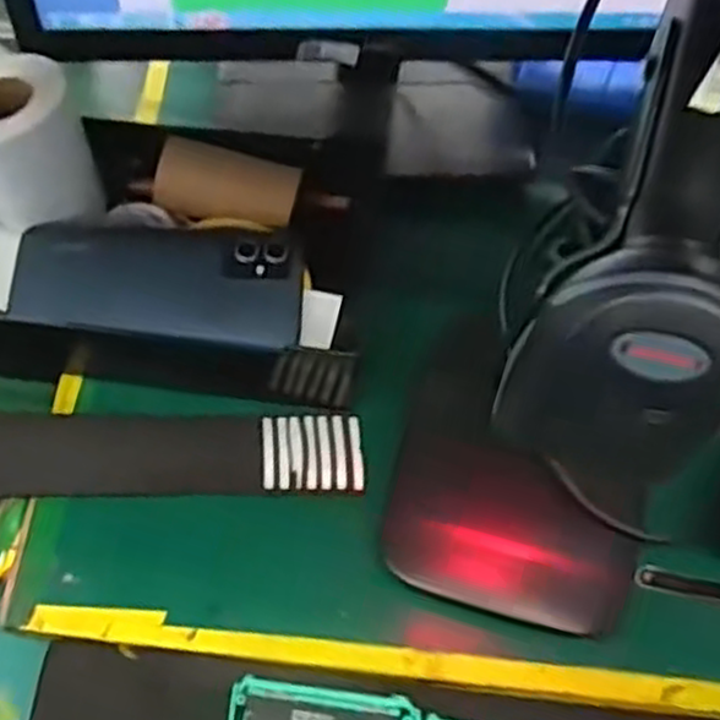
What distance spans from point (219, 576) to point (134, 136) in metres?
0.274

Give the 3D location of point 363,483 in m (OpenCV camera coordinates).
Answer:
(0.000, 0.065, 0.450)

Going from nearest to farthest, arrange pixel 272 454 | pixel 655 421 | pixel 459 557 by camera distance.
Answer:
pixel 655 421
pixel 272 454
pixel 459 557

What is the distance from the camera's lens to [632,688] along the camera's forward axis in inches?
16.20

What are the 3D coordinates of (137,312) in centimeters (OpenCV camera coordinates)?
(-12.2, -2.5, 46.5)

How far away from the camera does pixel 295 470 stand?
44.9 centimetres

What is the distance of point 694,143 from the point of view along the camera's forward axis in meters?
0.290

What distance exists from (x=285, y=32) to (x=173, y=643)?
1.177 ft

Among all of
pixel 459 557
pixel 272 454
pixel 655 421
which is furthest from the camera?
pixel 459 557

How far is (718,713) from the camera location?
41.3 centimetres

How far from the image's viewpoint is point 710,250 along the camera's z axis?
0.291m

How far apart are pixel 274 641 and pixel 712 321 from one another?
0.246 meters

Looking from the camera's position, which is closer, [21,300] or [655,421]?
[655,421]

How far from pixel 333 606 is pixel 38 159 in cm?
29.2

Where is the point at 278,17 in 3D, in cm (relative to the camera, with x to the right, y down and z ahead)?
(-5.1, -19.9, 52.9)

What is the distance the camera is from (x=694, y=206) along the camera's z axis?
289 mm

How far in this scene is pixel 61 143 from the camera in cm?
48.2

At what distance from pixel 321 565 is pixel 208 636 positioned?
6.5 cm

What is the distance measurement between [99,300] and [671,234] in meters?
0.298

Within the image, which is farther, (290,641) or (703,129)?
(290,641)

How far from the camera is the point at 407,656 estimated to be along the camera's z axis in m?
0.408

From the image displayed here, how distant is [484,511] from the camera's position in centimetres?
52.1

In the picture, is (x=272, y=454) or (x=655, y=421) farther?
(x=272, y=454)
